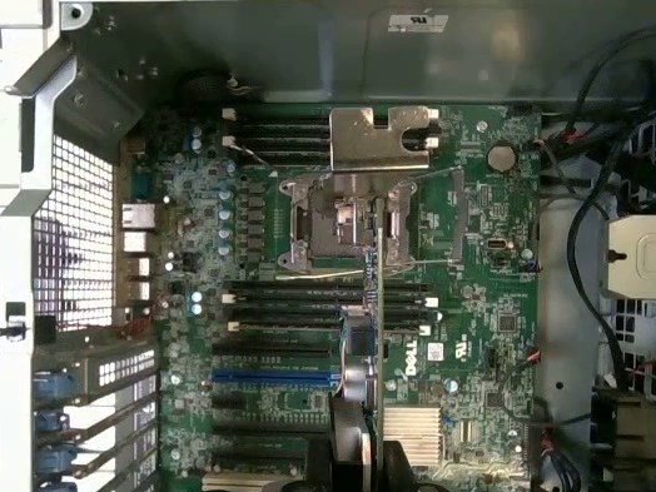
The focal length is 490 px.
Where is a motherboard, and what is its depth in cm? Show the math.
Location: (261, 274)
Edges: (149, 304), (536, 304)
Size in the image = 536 − 149 = 387 px
Physical size ≈ 29.0 cm
Depth = focal length × physical size ÷ size in the image = 490 × 29.0 ÷ 387 = 36.7 cm
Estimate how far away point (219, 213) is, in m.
0.368
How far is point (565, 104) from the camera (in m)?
0.357
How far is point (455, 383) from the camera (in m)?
0.363
